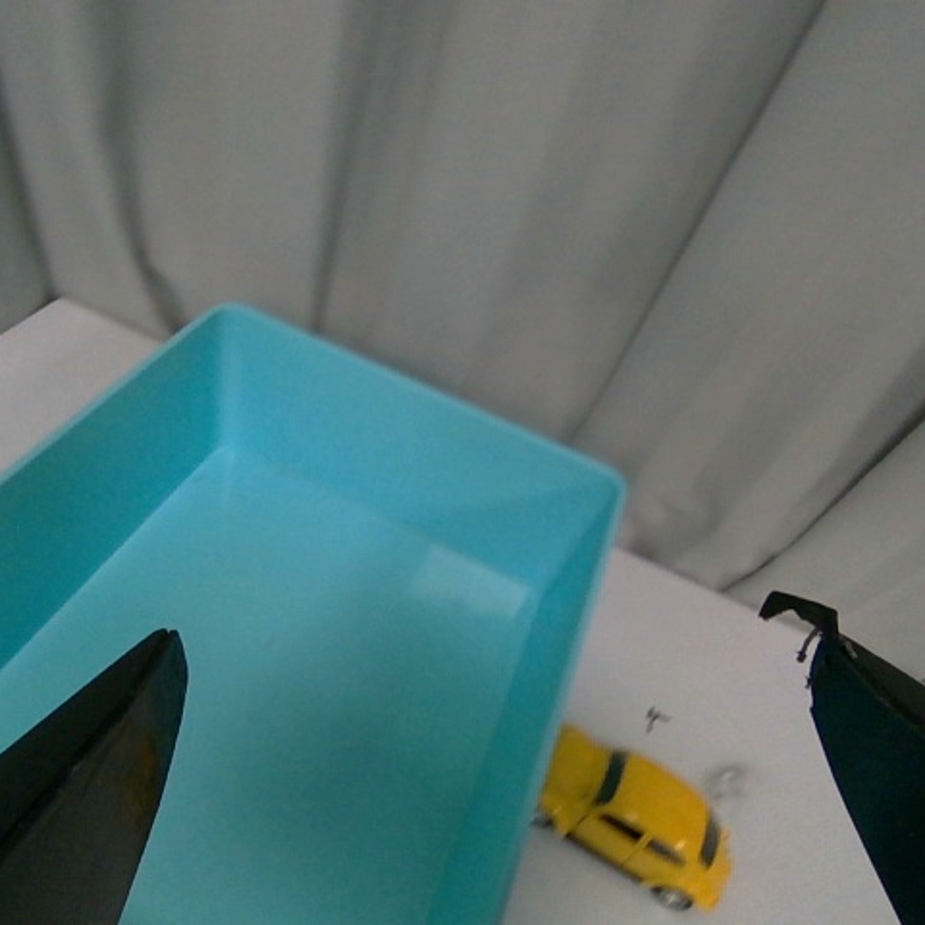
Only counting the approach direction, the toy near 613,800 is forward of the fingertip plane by 5.6 inches.
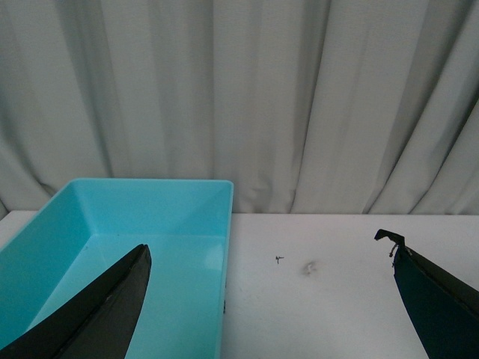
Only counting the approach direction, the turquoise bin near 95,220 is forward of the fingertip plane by 11.9 inches.
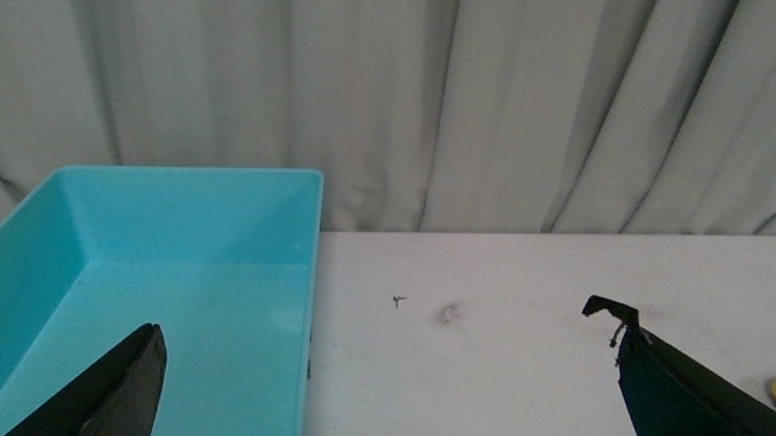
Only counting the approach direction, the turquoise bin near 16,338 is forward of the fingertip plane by 9.5 inches.
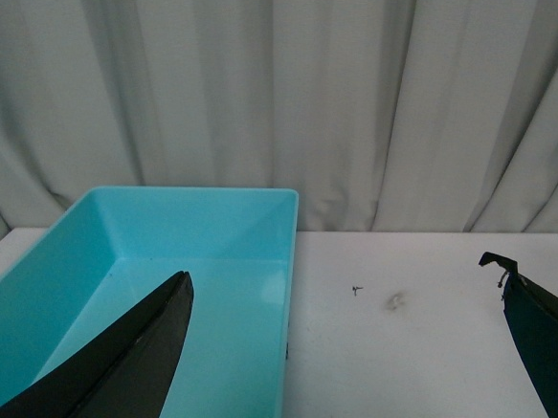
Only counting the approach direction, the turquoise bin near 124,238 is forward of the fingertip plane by 11.9 inches.
